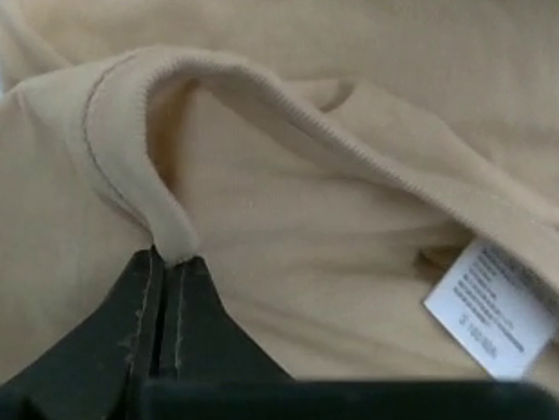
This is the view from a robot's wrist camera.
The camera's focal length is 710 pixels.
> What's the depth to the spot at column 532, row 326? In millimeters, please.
178 mm
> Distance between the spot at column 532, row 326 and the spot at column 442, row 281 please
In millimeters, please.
25 mm
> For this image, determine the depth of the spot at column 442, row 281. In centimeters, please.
17.6 cm
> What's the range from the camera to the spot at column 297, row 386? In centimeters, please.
3.5 cm
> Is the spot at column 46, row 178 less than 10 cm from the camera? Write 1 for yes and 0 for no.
0
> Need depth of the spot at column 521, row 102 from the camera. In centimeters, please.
17.4 cm
